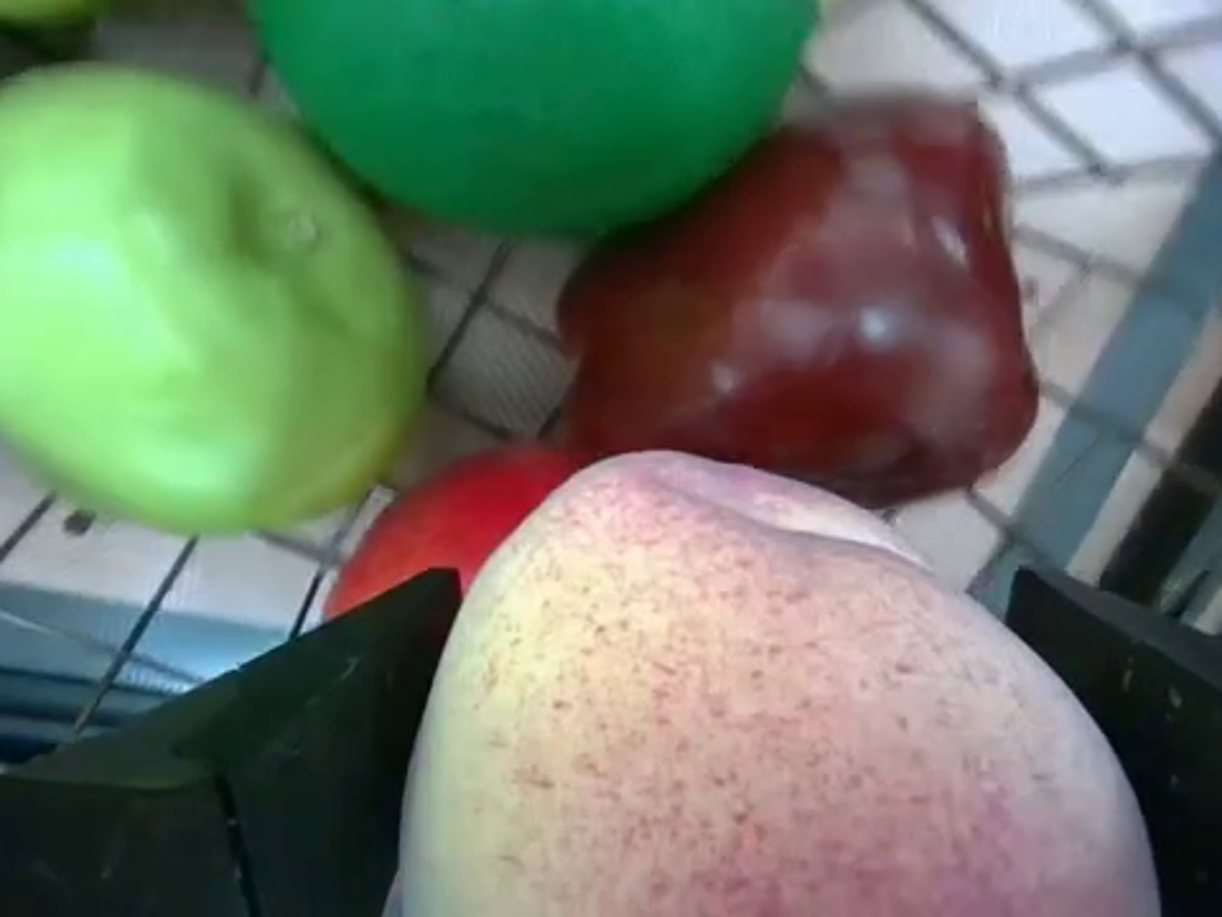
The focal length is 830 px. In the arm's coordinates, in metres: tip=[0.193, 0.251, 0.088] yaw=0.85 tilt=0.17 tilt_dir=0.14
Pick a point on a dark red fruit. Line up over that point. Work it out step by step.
Dark red fruit: at (818, 281)
Where the gripper would land: (690, 472)
Gap right in the image: about 0.019 m
Gap up in the image: about 0.033 m
Image right, in the arm's axes = (cos(yaw), sin(yaw)) = (cos(0.85), sin(0.85)) = (0.660, 0.751)
Image up, in the arm's axes = (-sin(yaw), cos(yaw)) = (-0.751, 0.660)
Move = gap right * image right + gap up * image up = 0.019 * (0.660, 0.751) + 0.033 * (-0.751, 0.660) = (-0.012, 0.036) m
New position = tip + move = (0.193, 0.251) + (-0.012, 0.036) = (0.181, 0.287) m
Length of the move = sqrt((-0.012)^2 + 0.036^2) = 0.038 m
Lined up before moving (within 0.02 m)? 0.038 >= 0.02, so no
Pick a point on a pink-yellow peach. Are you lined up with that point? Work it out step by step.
Pink-yellow peach: at (754, 689)
Where the gripper would land: (690, 472)
Gap right in the image: about -0.007 m (measured in the arm's xy plane; from this camera angle, the point appears right of the landing spot)
Gap up in the image: about 0.017 m (measured in the arm's xy plane; from this camera angle, the point appears below the landing spot)
Image right, in the arm's axes = (cos(yaw), sin(yaw)) = (cos(0.85), sin(0.85)) = (0.660, 0.751)
Image up, in the arm's axes = (-sin(yaw), cos(yaw)) = (-0.751, 0.660)
Move = gap right * image right + gap up * image up = -0.007 * (0.660, 0.751) + 0.017 * (-0.751, 0.660) = (-0.017, 0.006) m
New position = tip + move = (0.193, 0.251) + (-0.017, 0.006) = (0.176, 0.257) m
Length of the move = sqrt((-0.017)^2 + 0.006^2) = 0.018 m
Lined up (within 0.02 m)? 0.018 < 0.02, so yes
